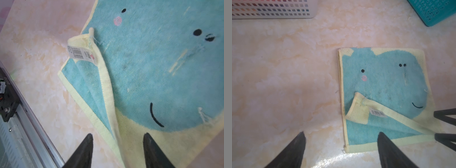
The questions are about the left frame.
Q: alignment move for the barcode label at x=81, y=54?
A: 5.5 cm left, then 5.6 cm up.
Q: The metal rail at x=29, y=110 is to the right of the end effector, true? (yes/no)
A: No.
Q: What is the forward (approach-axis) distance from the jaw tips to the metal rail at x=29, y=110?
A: 12.9 cm.
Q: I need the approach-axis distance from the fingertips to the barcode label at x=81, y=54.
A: 9.6 cm.
